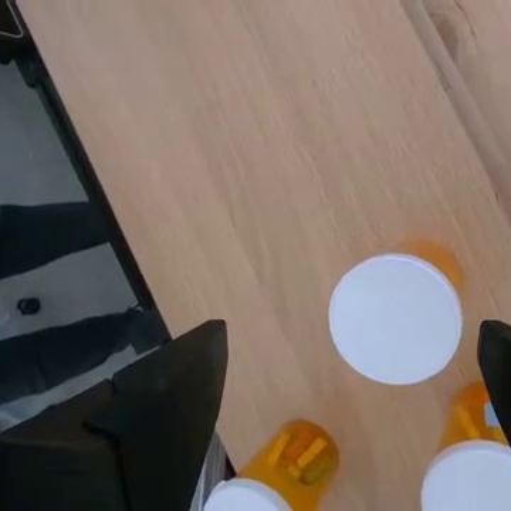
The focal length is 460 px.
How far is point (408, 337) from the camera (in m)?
0.153
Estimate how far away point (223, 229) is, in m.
0.252
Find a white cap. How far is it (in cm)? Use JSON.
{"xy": [395, 300], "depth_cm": 15.3}
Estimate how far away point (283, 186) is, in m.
0.234
